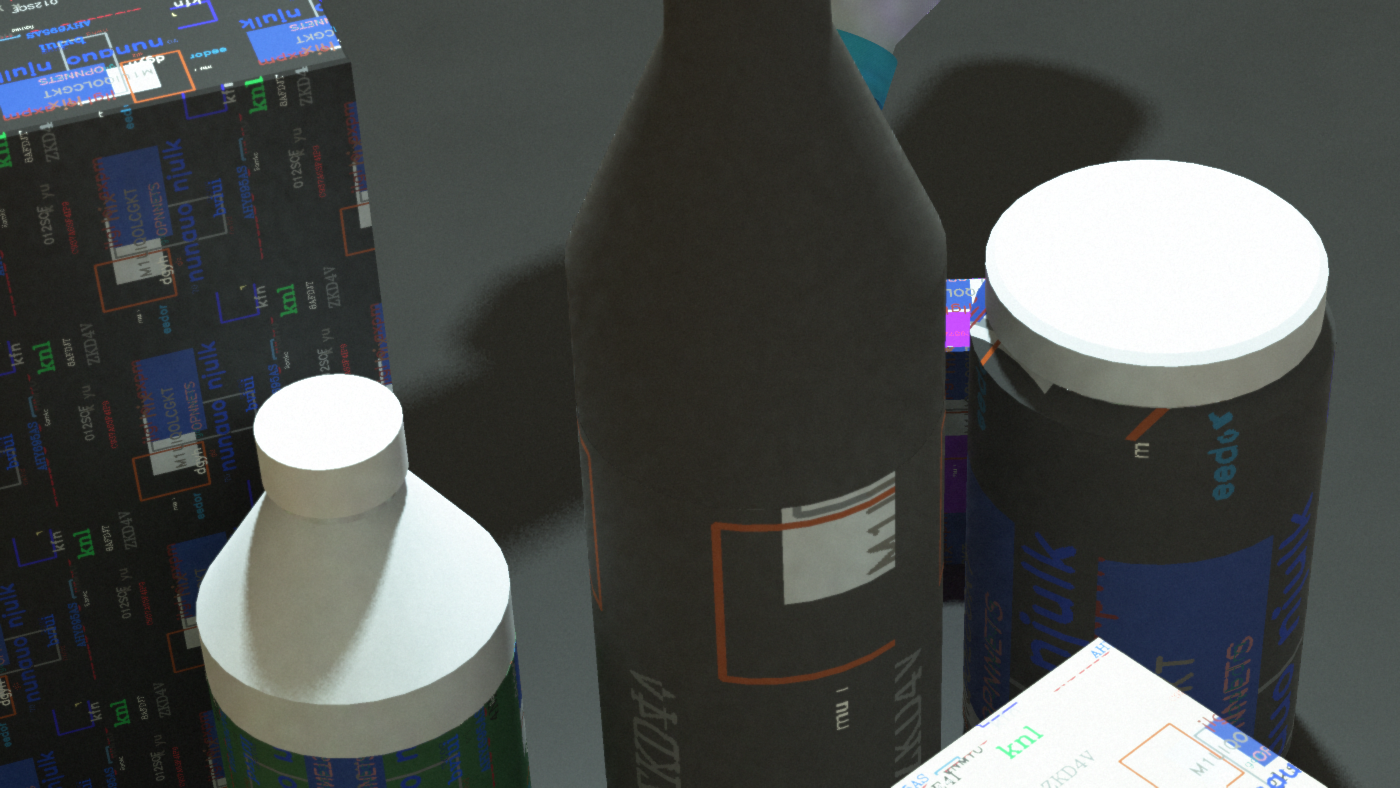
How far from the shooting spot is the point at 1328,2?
3.412 feet

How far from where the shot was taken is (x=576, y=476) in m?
0.871

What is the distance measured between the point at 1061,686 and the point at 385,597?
0.138 metres

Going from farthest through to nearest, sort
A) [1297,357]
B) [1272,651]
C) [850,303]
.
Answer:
[1272,651], [1297,357], [850,303]

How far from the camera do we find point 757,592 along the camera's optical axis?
0.645 metres

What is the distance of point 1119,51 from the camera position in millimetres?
1023

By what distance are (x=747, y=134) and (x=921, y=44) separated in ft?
1.455

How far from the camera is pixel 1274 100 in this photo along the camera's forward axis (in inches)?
39.29

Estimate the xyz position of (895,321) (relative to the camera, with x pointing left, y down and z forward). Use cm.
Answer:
(-3.8, -1.4, 61.5)

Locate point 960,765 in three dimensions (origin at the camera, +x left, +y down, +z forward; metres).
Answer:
(-0.050, 0.072, 0.619)

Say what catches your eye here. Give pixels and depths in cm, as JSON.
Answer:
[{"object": "jar", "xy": [1147, 438], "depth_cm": 67.9}]

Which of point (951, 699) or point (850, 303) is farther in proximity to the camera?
point (951, 699)

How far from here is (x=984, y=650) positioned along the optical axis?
2.462ft

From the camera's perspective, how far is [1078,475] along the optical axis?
691 mm

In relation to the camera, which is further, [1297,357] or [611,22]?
[611,22]

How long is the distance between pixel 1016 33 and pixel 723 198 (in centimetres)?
45.1

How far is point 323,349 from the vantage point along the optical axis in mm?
696

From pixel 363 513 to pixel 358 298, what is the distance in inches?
2.44
